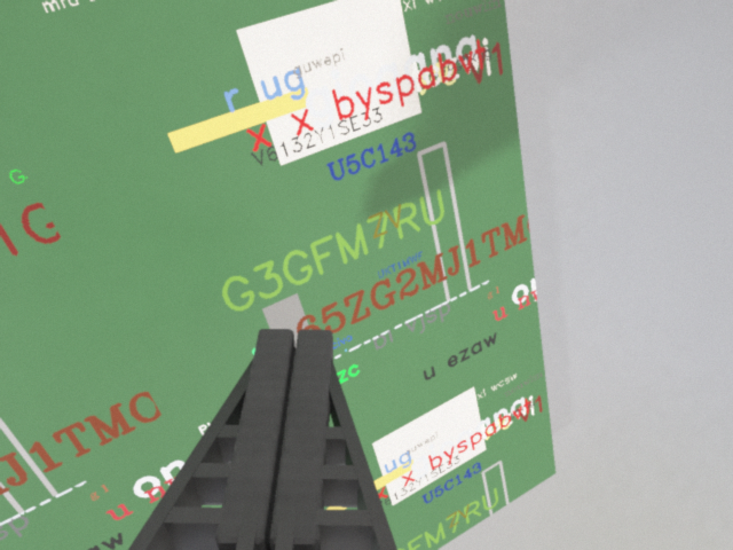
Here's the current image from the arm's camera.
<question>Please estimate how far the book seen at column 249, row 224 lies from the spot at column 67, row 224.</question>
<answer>My estimate is 2.9 centimeters.</answer>
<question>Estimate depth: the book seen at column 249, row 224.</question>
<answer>Roughly 10.2 centimeters from the viewpoint.</answer>
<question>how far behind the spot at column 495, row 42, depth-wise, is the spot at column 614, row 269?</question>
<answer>Looks like 5.6 centimeters.</answer>
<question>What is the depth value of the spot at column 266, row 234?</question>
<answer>10.4 centimeters, roughly.</answer>
